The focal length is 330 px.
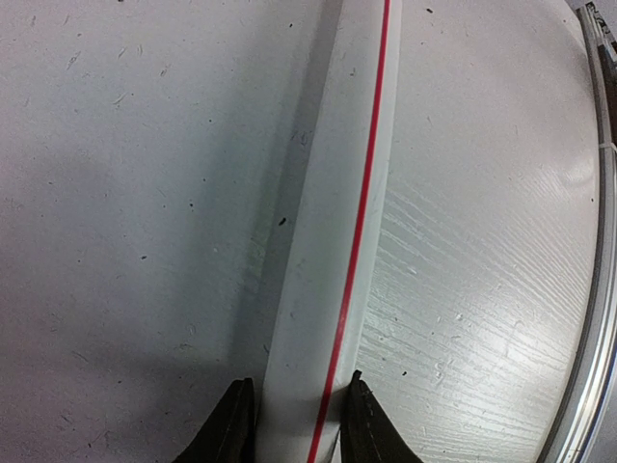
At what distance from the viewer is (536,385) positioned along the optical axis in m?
0.153

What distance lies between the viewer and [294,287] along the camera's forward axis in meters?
0.093

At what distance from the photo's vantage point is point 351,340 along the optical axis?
91 mm

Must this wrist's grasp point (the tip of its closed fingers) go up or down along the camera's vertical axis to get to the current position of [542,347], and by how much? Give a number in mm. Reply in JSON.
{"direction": "down", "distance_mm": 24}

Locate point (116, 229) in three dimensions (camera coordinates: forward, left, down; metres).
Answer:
(0.086, 0.054, 0.001)

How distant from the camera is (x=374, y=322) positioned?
112 millimetres

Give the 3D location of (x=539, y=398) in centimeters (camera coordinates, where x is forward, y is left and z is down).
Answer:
(15.4, -15.6, 11.3)

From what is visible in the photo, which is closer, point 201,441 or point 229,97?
point 201,441

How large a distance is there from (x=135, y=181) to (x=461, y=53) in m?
0.175

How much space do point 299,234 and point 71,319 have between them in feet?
0.243

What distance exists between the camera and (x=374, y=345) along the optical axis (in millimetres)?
112

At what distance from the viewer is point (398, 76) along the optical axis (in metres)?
0.131

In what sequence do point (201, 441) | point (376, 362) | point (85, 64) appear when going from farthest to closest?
point (376, 362), point (85, 64), point (201, 441)

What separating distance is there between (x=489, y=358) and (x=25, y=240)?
0.642ft

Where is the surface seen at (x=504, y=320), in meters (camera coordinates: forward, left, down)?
(0.142, -0.105, 0.049)

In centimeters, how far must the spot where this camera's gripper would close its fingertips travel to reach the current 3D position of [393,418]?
4.8

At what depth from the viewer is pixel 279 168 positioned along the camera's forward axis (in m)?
0.106

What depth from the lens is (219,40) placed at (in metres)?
0.103

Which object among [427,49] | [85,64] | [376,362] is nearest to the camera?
[85,64]

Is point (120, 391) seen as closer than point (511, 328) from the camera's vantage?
Yes

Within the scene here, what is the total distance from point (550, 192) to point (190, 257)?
0.216 m

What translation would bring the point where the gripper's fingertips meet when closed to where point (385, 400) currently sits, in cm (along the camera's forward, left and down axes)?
(1.8, -3.2, 1.5)

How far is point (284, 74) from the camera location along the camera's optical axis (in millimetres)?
111

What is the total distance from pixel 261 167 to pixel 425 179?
6.9 cm

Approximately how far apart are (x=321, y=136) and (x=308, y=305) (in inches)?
2.08

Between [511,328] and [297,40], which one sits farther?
[511,328]

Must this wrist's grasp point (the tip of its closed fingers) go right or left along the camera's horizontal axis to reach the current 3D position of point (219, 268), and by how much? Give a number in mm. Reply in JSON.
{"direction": "left", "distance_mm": 25}
